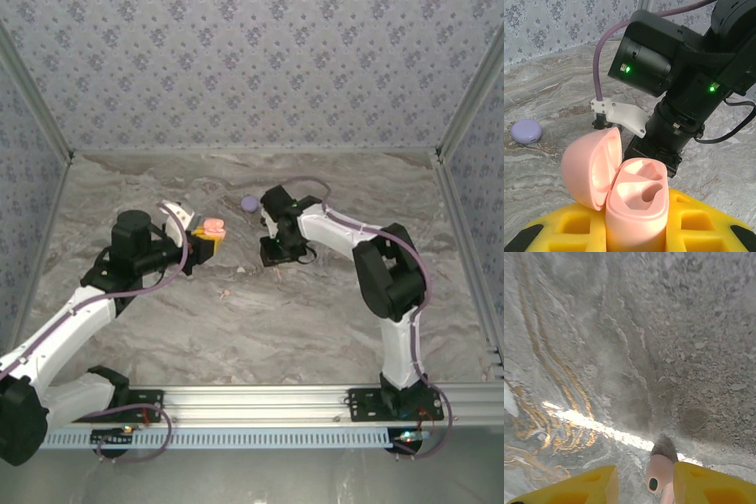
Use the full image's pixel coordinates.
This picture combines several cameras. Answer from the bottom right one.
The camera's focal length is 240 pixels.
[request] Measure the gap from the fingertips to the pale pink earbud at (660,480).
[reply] It measures 0.4in.
